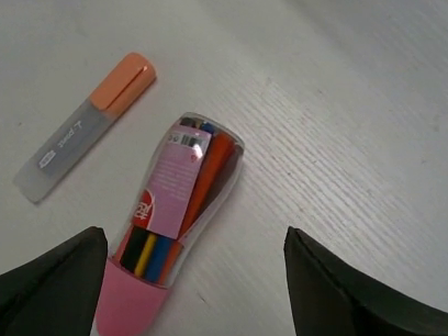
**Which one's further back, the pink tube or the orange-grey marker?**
the orange-grey marker

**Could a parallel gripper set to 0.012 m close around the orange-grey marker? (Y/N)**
N

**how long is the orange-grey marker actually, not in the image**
0.119 m

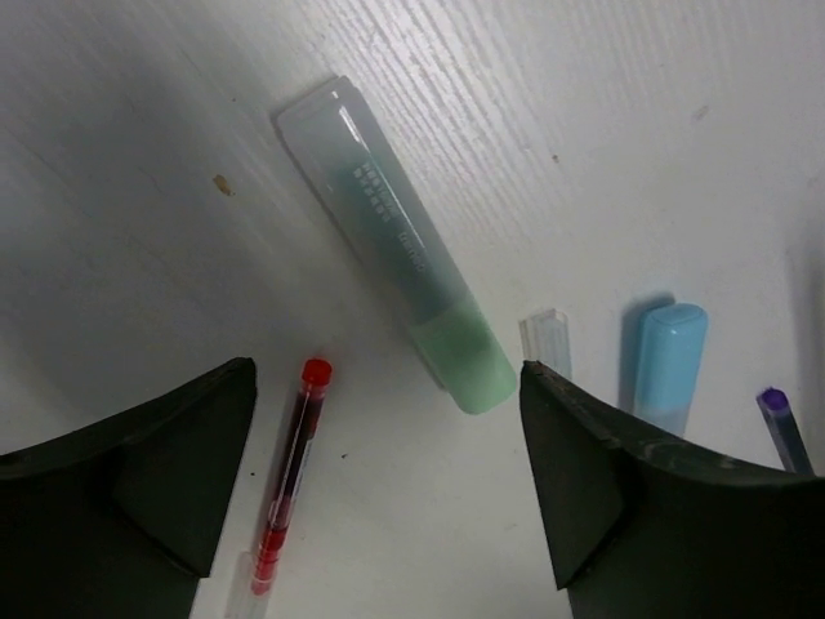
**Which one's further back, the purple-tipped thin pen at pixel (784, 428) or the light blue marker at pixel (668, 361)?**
the purple-tipped thin pen

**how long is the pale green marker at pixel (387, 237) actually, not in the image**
0.115 m

